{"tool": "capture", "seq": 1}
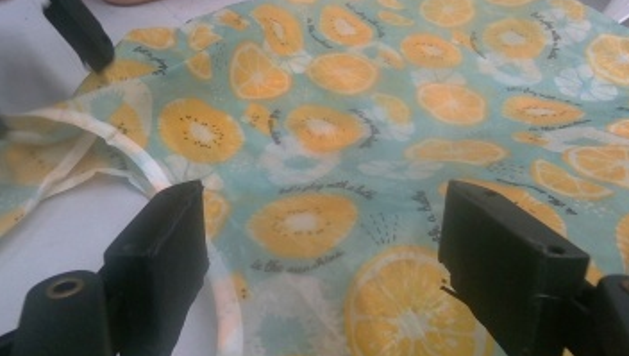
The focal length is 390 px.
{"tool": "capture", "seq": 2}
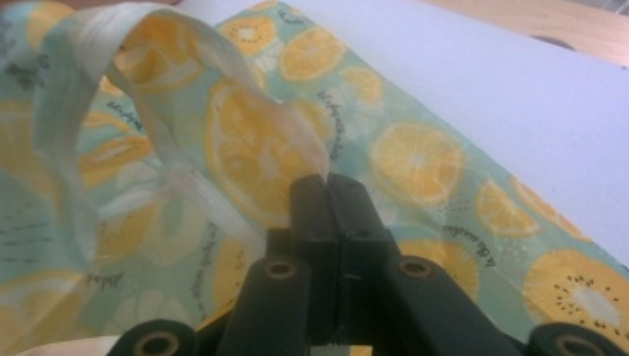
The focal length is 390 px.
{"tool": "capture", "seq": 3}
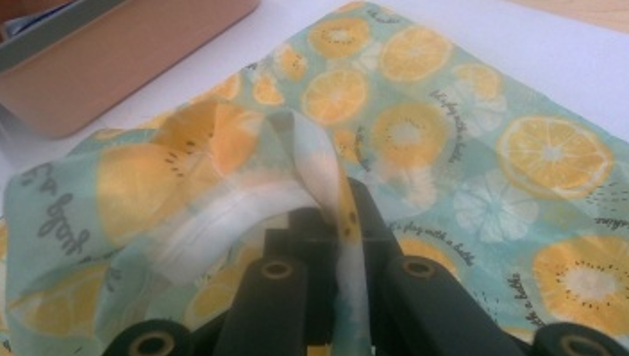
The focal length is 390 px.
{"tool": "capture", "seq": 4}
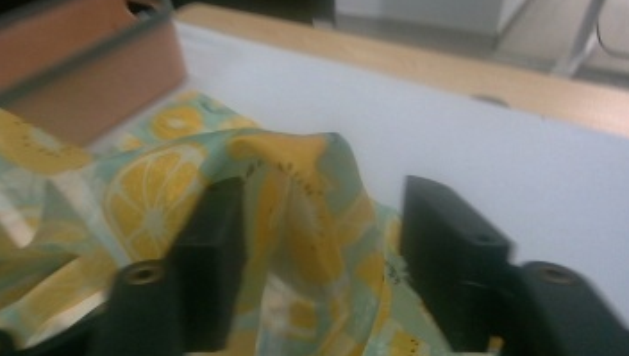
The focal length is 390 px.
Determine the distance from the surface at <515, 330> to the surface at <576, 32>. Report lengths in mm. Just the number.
1838

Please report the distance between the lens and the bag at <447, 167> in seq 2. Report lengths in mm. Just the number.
210

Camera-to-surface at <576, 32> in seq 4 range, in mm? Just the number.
1532

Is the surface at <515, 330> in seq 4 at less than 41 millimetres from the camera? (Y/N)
N

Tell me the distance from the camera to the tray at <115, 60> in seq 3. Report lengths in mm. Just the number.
303

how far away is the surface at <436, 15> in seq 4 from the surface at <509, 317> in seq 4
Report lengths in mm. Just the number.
1733

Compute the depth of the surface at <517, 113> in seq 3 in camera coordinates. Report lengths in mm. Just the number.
242

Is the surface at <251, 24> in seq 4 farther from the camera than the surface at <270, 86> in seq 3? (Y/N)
Y

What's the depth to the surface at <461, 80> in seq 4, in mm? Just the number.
421

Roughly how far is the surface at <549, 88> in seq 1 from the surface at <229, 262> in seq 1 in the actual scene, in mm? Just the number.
267

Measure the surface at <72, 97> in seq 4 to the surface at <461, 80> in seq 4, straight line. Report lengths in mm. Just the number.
389

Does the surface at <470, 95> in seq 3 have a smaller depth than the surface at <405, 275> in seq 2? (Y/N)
N

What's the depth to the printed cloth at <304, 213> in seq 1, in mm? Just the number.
169

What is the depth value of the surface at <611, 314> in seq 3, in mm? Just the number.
163

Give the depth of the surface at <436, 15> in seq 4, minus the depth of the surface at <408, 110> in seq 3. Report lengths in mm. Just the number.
1332

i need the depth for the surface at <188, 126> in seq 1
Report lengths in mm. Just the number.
218

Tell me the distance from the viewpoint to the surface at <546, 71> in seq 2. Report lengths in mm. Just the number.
296

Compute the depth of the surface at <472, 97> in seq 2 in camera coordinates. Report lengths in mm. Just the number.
281

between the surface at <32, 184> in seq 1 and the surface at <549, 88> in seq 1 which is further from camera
surface at <549, 88> in seq 1

